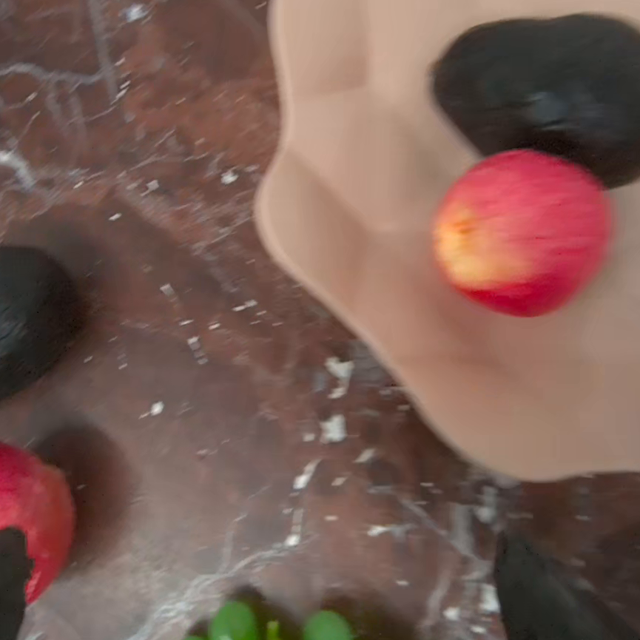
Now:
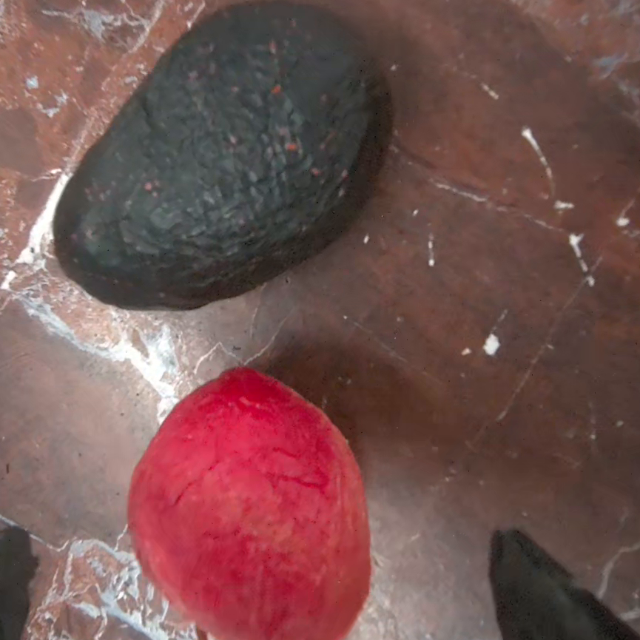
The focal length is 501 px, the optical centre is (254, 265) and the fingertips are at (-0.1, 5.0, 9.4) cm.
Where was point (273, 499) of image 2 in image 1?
out of view
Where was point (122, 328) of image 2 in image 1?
out of view
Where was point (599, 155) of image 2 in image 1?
[199, 293]
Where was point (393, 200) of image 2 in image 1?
[100, 334]
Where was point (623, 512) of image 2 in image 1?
[232, 495]
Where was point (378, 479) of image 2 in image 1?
[98, 507]
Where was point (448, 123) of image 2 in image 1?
[125, 287]
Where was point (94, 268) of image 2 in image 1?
out of view
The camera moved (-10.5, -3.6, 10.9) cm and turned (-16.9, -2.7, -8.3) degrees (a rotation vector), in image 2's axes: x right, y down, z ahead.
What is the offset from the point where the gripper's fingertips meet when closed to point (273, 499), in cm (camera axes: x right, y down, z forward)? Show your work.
Match in image 1: out of view, so can't triangulate
Depth ≈ 9.9 cm
Right of the camera ≈ 0.4 cm
Down from the camera ≈ 4.3 cm
Offset = (right, down, depth) - fingertips = (0.4, 4.3, 9.9) - (-0.1, 5.0, 9.4) = (0.5, -0.7, 0.5) cm
Between the fingers? maybe
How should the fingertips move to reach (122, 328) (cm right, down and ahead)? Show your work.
Match in image 1: out of view, so can't triangulate
Depth ≈ 16.4 cm
Right of the camera ≈ -4.3 cm
Down from the camera ≈ 1.9 cm
Offset = (right, down, depth) - fingertips = (-4.3, 1.9, 16.4) - (-0.1, 5.0, 9.4) = (-4.2, -3.1, 7.0) cm
Between the fingers? no
